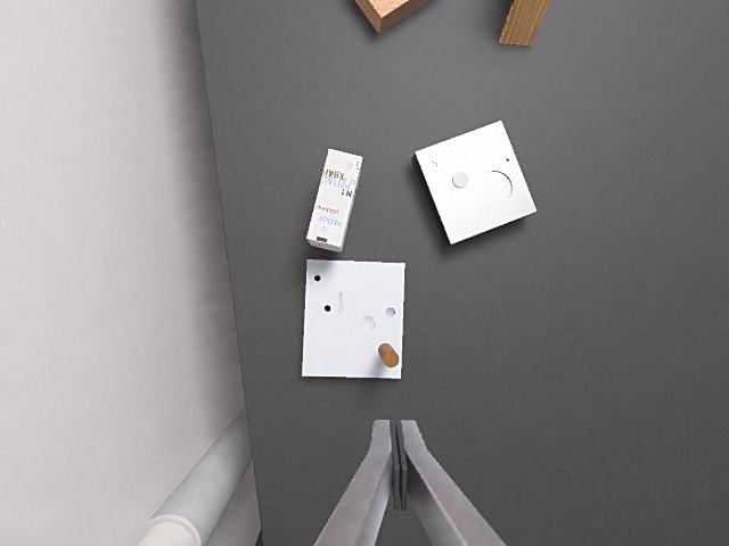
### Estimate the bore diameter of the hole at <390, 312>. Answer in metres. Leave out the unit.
0.014

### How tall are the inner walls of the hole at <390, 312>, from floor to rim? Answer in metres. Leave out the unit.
0.008

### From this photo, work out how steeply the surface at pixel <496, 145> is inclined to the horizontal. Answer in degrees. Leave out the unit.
0

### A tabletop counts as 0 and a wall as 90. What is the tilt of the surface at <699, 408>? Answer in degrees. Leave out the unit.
0

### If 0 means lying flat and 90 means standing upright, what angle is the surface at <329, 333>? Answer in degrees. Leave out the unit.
0

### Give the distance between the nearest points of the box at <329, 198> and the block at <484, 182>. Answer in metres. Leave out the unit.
0.080

